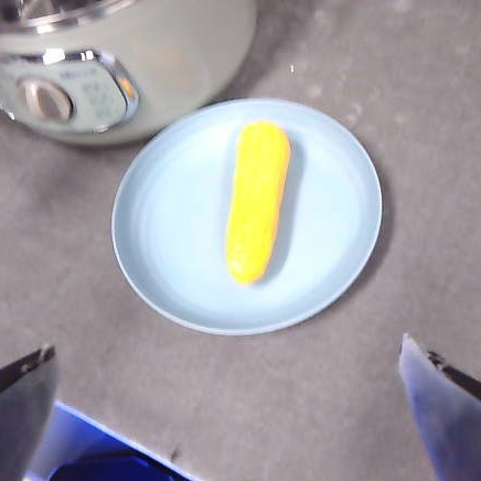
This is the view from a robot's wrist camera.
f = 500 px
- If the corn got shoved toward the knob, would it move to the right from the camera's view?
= no
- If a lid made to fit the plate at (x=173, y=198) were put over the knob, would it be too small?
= no
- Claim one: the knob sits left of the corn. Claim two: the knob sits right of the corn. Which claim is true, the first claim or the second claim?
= the first claim
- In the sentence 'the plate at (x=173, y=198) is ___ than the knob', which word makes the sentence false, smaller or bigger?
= smaller
